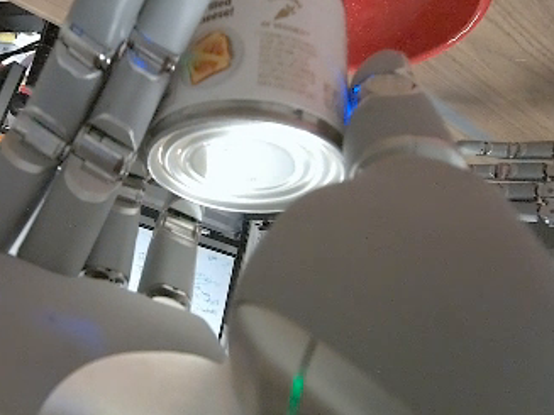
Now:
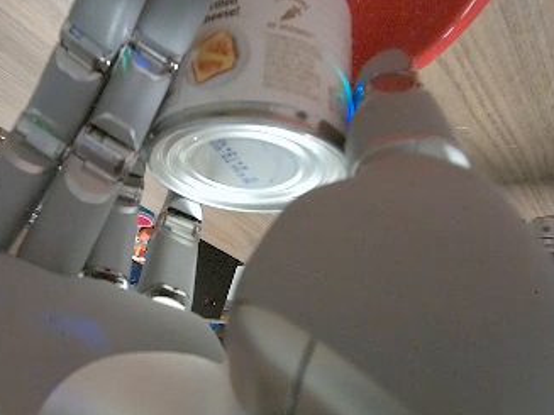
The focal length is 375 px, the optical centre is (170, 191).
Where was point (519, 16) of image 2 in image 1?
out of view
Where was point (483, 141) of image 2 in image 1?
[539, 67]
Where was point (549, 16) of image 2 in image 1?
out of view
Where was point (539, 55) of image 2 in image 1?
out of view
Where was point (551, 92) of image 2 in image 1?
out of view
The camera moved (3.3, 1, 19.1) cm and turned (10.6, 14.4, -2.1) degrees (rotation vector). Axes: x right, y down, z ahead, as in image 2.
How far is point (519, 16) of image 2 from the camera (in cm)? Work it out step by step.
Same point in image 1: out of view, so can't triangulate
Depth by eye ≈ 19.7 cm
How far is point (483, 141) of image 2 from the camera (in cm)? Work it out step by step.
Same point in image 1: (539, 67)
Lens distortion: small, but non-square pixels can throw off triangulation
Depth by eye ≈ 28.0 cm
